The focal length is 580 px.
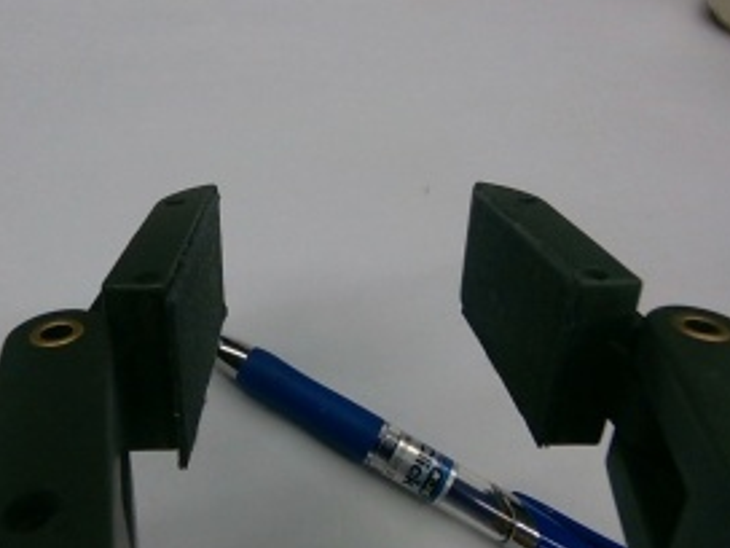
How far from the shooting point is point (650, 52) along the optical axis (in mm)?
298

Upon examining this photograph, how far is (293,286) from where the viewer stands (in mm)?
177

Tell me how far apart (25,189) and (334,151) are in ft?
0.348

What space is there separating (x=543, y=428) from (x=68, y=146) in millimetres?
177

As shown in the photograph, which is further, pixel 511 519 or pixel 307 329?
pixel 307 329

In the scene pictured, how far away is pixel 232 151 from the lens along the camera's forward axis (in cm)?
20.4

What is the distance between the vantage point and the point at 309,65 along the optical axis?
24.1cm

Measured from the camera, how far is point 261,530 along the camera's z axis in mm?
136

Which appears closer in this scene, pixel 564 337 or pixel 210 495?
pixel 564 337

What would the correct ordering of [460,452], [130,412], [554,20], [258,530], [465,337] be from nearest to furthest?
1. [130,412]
2. [258,530]
3. [460,452]
4. [465,337]
5. [554,20]

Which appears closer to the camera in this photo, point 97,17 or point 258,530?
point 258,530

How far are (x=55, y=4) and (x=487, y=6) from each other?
0.204 metres

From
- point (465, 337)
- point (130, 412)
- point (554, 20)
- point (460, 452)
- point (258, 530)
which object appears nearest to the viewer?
point (130, 412)

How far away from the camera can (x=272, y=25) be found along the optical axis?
253mm

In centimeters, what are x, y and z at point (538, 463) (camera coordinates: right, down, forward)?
(4.5, 5.0, 16.1)

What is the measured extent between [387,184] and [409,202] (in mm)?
11

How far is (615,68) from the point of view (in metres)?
0.284

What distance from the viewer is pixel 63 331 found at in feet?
0.230

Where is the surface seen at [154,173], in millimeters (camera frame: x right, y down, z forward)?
(-71, -34, 190)

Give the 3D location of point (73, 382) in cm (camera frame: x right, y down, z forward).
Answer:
(-3.2, 1.2, 6.1)

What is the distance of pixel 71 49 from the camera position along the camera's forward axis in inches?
8.54

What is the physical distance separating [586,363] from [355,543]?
83 mm

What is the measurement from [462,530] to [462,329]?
0.058 metres
